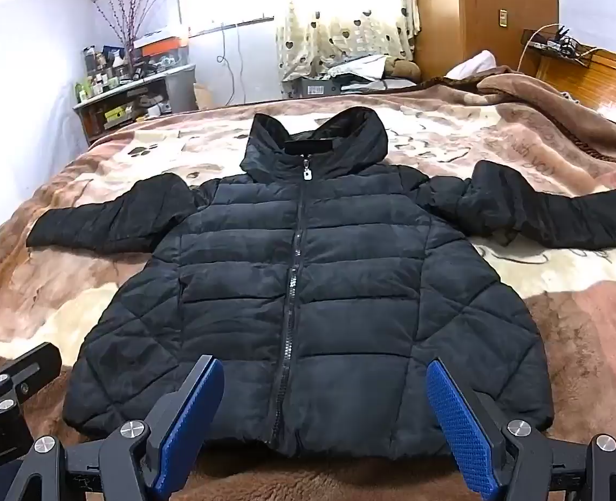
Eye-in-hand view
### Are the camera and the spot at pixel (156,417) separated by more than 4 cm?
yes

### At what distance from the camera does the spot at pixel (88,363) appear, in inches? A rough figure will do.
about 11 in

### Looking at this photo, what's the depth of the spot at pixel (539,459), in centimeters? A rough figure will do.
about 5 cm

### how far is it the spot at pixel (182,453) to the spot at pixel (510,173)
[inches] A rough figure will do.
about 22 in

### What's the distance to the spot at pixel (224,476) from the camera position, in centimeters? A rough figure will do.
about 22 cm

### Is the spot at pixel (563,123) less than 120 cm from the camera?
yes

